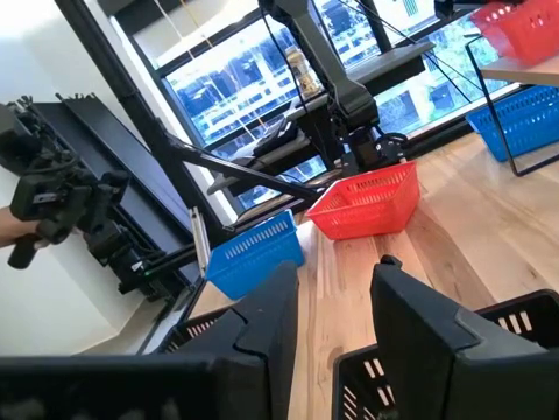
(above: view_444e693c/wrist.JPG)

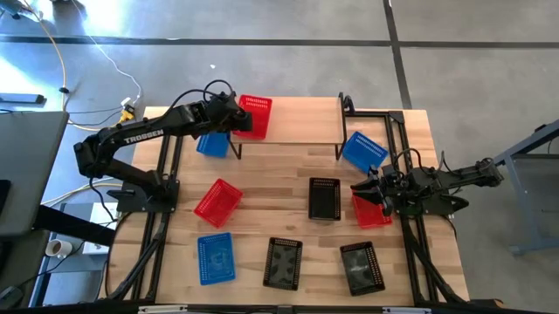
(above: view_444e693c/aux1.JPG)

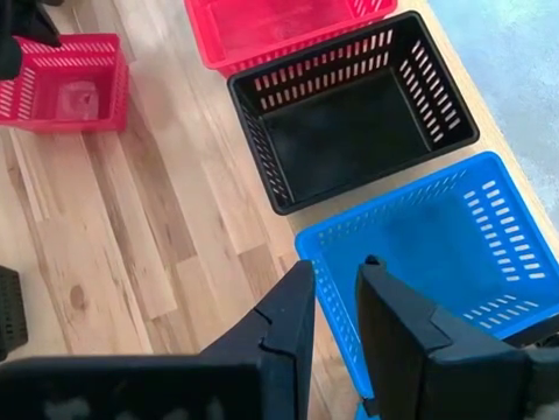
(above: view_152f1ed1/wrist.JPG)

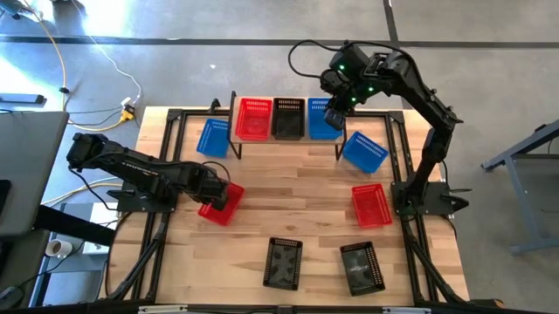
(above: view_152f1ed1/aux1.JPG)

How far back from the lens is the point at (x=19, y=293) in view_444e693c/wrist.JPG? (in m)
Its depth is about 2.22 m.
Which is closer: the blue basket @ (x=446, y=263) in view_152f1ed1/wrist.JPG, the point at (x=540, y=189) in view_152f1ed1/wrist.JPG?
The blue basket @ (x=446, y=263) in view_152f1ed1/wrist.JPG, I think.
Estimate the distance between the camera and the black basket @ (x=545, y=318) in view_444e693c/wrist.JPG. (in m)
Approximately 0.24 m.
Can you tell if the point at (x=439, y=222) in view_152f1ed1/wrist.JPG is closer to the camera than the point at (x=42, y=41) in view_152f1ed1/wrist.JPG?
Yes
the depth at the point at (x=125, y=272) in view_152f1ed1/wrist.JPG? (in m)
I'd say 0.47 m.
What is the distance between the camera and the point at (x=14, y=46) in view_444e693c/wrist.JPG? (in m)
Around 2.23 m.
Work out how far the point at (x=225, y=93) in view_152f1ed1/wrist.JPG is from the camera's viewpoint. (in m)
The depth is 0.50 m.
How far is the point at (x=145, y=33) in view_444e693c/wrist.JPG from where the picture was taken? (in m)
Depth: 3.23 m.
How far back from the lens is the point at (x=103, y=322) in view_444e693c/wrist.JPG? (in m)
Around 2.30 m.
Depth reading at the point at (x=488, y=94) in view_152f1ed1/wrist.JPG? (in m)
That's 1.35 m.
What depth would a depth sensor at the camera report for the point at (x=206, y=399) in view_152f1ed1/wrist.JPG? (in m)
About 0.04 m.
